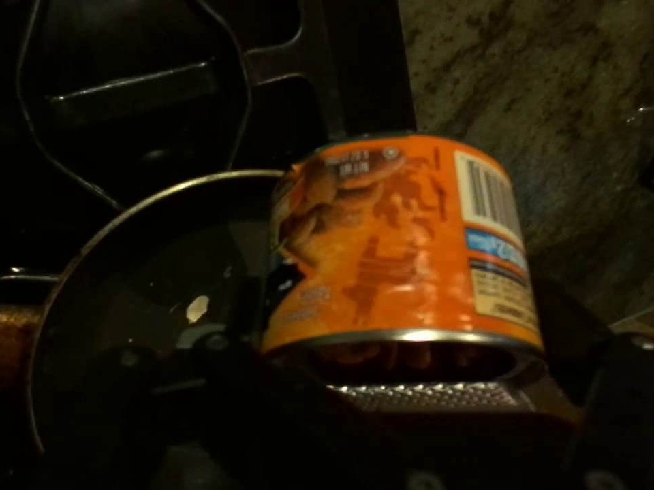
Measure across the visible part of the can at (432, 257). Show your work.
Actual size ≈ 7.1 cm
Opposite edges: (270, 257), (524, 257)
Size in pixels = 524 − 270 = 254 px
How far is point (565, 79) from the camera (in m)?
0.40
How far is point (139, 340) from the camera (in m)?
0.26
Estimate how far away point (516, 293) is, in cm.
13.2
